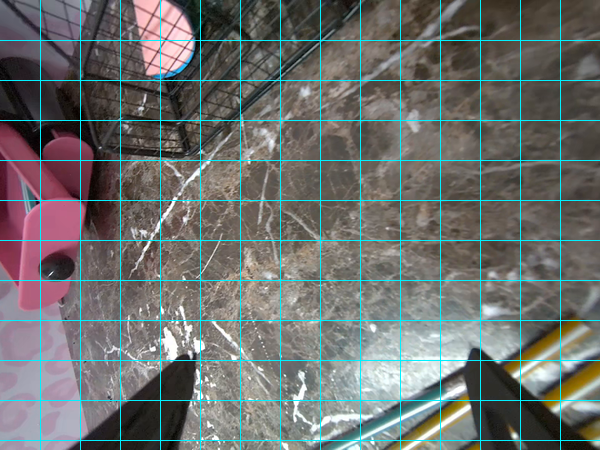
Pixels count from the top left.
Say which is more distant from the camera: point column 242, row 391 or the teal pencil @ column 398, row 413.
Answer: Point column 242, row 391.
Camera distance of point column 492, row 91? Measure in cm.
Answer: 11.4 centimeters.
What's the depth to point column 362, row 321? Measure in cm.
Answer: 16.6 centimeters.
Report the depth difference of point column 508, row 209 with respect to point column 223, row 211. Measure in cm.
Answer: -12.3 centimeters.
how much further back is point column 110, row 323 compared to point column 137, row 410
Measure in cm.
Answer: 37.1 centimeters.
